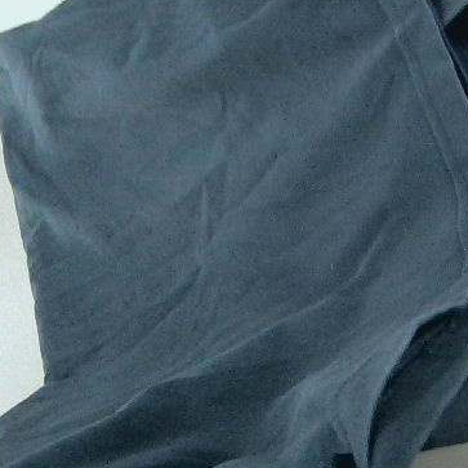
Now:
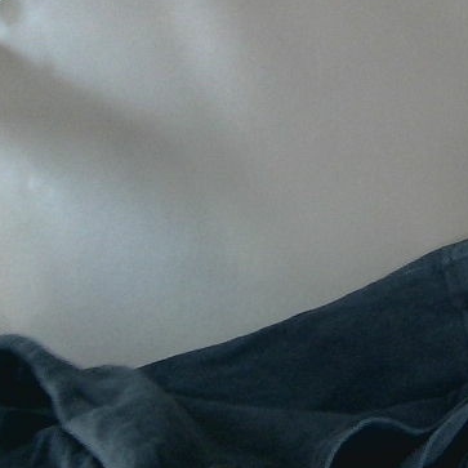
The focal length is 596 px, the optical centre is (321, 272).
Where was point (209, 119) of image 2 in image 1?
out of view
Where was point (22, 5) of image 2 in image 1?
out of view
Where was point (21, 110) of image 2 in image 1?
out of view
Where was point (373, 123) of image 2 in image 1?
out of view
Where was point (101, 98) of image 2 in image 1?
out of view
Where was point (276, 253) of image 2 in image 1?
out of view
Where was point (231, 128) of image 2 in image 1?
out of view
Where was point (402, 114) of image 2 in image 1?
out of view
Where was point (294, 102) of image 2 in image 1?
out of view
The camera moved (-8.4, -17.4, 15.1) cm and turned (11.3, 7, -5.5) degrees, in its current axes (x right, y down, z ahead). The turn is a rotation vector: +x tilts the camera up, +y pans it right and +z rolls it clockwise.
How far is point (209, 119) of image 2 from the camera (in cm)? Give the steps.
Same point in image 1: out of view, so can't triangulate
Depth by eye ≈ 32.6 cm
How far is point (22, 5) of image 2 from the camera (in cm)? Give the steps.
Same point in image 1: out of view, so can't triangulate
Depth by eye ≈ 43.0 cm
